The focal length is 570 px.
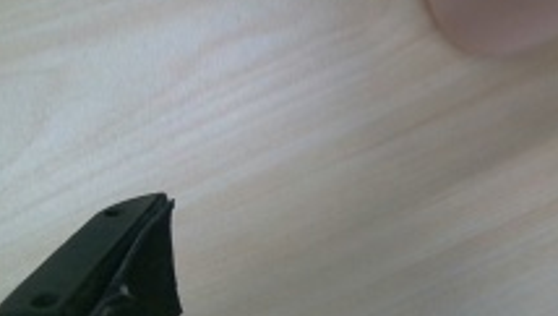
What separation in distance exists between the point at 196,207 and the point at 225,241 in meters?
0.015

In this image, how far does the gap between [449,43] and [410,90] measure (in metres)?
0.022

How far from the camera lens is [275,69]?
0.643ft

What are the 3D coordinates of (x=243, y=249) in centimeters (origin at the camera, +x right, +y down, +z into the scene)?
(-1.2, 3.1, 19.4)

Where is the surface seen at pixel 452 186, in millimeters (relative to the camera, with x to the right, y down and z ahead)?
(63, 10, 201)

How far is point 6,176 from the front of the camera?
0.615 ft

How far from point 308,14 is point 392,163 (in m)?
0.059

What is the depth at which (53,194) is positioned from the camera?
0.619 ft

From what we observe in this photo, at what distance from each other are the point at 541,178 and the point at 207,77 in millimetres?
127

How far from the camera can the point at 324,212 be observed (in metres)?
0.197

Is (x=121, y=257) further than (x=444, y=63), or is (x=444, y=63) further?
(x=444, y=63)

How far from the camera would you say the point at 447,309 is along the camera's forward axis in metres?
0.200

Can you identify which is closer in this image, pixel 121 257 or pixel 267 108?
pixel 121 257

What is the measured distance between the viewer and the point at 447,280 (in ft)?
0.657

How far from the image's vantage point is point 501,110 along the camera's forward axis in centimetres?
20.3

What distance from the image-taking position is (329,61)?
0.198m

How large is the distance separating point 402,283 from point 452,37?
0.294 feet

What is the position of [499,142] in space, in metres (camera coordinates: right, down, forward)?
(0.081, -0.006, 0.203)

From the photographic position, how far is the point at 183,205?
19.2 cm

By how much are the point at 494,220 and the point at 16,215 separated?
0.538 ft
